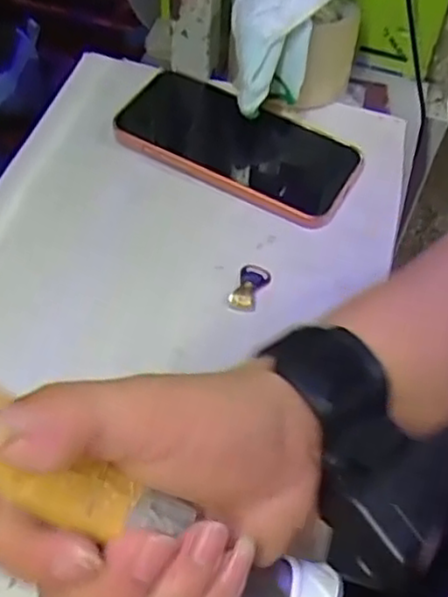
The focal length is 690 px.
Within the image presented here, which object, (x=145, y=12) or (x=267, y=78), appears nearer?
(x=267, y=78)

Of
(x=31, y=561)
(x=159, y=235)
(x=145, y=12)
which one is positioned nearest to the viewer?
(x=31, y=561)

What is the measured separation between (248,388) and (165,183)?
0.854 feet

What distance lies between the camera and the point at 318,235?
44.8 centimetres

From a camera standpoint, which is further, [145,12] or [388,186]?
[145,12]

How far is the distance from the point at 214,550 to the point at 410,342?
116 millimetres

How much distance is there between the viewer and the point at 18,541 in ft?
0.696

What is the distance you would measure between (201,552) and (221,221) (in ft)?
0.879

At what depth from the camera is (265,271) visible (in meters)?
0.424

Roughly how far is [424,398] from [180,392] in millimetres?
108

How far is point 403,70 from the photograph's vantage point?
0.584 metres

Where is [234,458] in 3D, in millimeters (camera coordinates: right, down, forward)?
(3, 52, 221)

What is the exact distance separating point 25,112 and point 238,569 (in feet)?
1.674

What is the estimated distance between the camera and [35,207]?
448 mm

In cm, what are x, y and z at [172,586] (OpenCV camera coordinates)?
(-1.6, 9.2, 21.7)

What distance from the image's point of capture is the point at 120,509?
0.725 ft

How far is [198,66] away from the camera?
0.522 metres

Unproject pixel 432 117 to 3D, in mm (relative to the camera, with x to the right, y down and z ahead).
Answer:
(190, -164, 627)

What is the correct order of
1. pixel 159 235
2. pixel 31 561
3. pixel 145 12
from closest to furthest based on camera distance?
1. pixel 31 561
2. pixel 159 235
3. pixel 145 12

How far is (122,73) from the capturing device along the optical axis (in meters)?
0.517

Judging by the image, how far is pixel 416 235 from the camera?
5.358 ft

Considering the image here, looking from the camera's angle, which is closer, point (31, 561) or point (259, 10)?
point (31, 561)

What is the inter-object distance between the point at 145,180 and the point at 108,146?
0.126 feet
